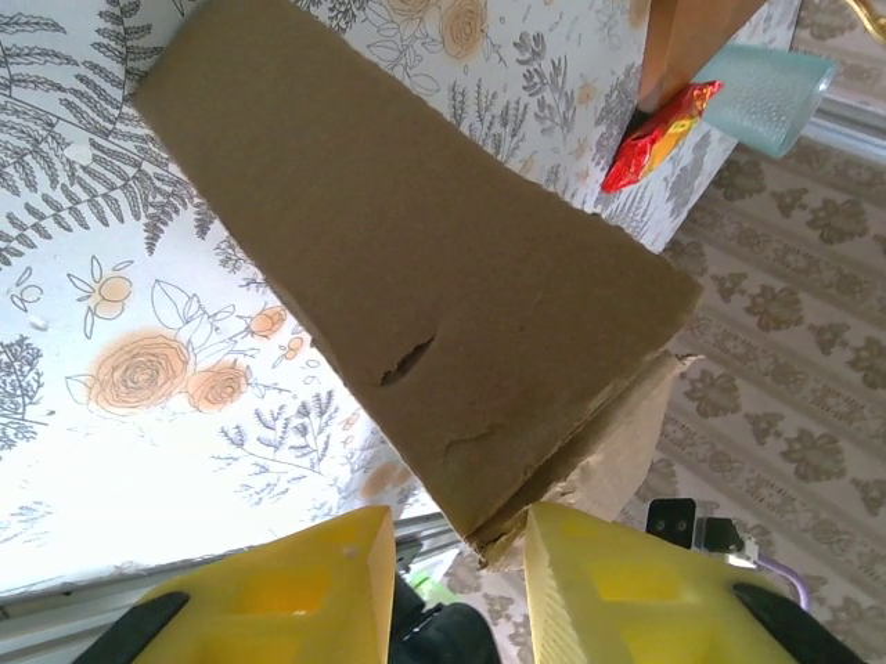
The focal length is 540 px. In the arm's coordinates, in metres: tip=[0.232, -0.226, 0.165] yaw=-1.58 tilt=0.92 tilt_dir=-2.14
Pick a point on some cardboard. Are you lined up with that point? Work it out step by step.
Cardboard: at (485, 311)
Spot straight below the gripper: (74, 190)
Offset right in the picture: about 0.025 m
Offset up in the picture: about 0.024 m, after correcting for the viewing angle (in raw pixels, the point is below the landing spot)
Picture right, in the arm's axes = (cos(yaw), sin(yaw)) = (cos(-1.58), sin(-1.58)) = (-0.009, -1.000)
Picture up, in the arm's axes = (-sin(yaw), cos(yaw)) = (1.000, -0.009)
Move = offset right * picture right + offset up * picture up = 0.025 * (-0.009, -1.000) + 0.024 * (1.000, -0.009) = (0.024, -0.025) m
New position = tip + move = (0.232, -0.226) + (0.024, -0.025) = (0.256, -0.251) m
Distance to move = sqrt(0.024^2 + (-0.025)^2) = 0.035 m
Lined up (within 0.02 m)? 0.035 >= 0.02, so no
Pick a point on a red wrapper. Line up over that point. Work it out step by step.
Red wrapper: at (662, 132)
Spot straight below the gripper: (74, 190)
Offset right in the picture: about 0.370 m
Offset up in the picture: about -0.133 m, after correcting for the viewing angle (in raw pixels, the point is above the landing spot)
Picture right, in the arm's axes = (cos(yaw), sin(yaw)) = (cos(-1.58), sin(-1.58)) = (-0.009, -1.000)
Picture up, in the arm's axes = (-sin(yaw), cos(yaw)) = (1.000, -0.009)
Move = offset right * picture right + offset up * picture up = 0.370 * (-0.009, -1.000) + (-0.133) * (1.000, -0.009) = (-0.136, -0.369) m
New position = tip + move = (0.232, -0.226) + (-0.136, -0.369) = (0.096, -0.595) m
Distance to move = sqrt((-0.136)^2 + (-0.369)^2) = 0.393 m
Lined up before the move (within 0.02 m)? 0.393 >= 0.02, so no
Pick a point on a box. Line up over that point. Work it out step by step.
Box: at (687, 33)
Spot straight below the gripper: (74, 190)
Offset right in the picture: about 0.388 m
Offset up in the picture: about -0.068 m, after correcting for the viewing angle (in raw pixels, the point is above the landing spot)
Picture right, in the arm's axes = (cos(yaw), sin(yaw)) = (cos(-1.58), sin(-1.58)) = (-0.009, -1.000)
Picture up, in the arm's axes = (-sin(yaw), cos(yaw)) = (1.000, -0.009)
Move = offset right * picture right + offset up * picture up = 0.388 * (-0.009, -1.000) + (-0.068) * (1.000, -0.009) = (-0.071, -0.387) m
New position = tip + move = (0.232, -0.226) + (-0.071, -0.387) = (0.161, -0.613) m
Distance to move = sqrt((-0.071)^2 + (-0.387)^2) = 0.393 m
Lined up before the move (within 0.02 m)? 0.393 >= 0.02, so no
